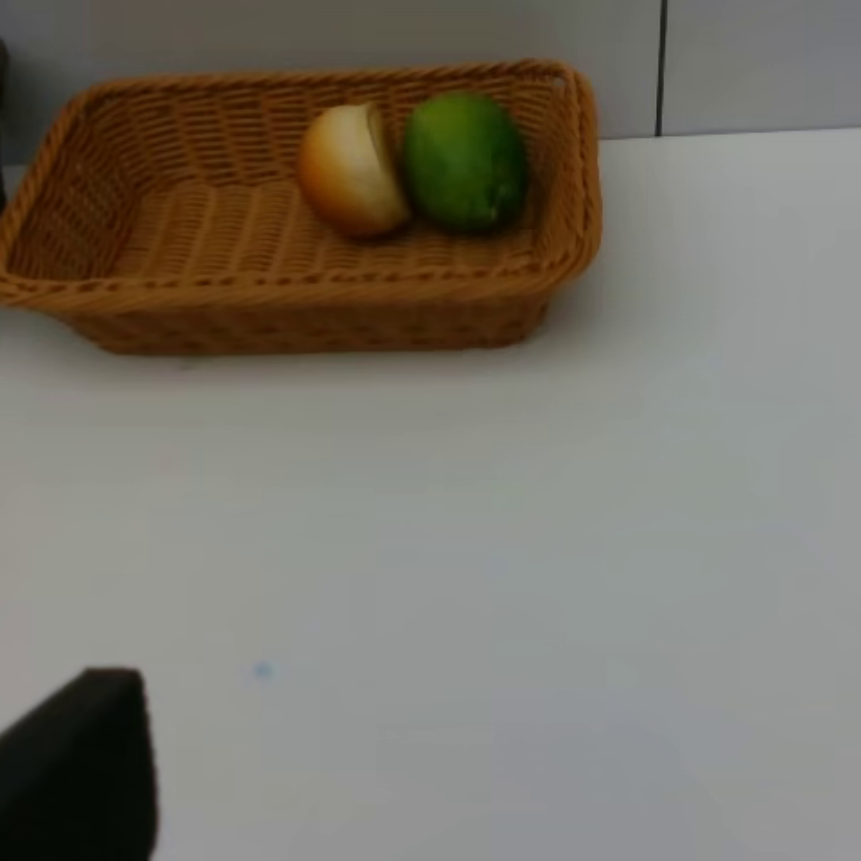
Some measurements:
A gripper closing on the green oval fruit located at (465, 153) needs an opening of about 0.063 metres.
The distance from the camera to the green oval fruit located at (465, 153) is 0.547 metres.
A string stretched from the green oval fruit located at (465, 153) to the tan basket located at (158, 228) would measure 0.186 metres.
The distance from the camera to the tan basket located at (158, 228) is 0.609 metres.
